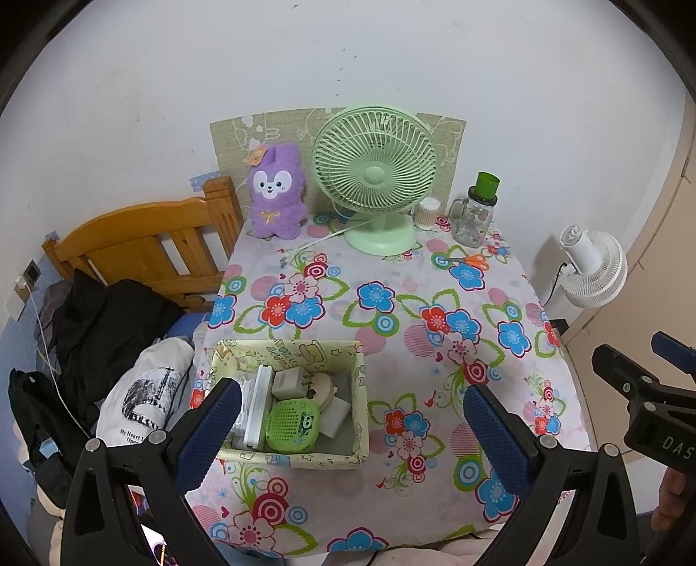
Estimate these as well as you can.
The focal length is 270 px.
### depth of pixel [254, 210]
Roughly 56.8 cm

### Work out how far pixel [253, 430] is from the camera's viewpoint.
Roughly 30.3 cm

### Locate the filled box with one point. (Use "N/A" if it's out of view.)
[290, 402]

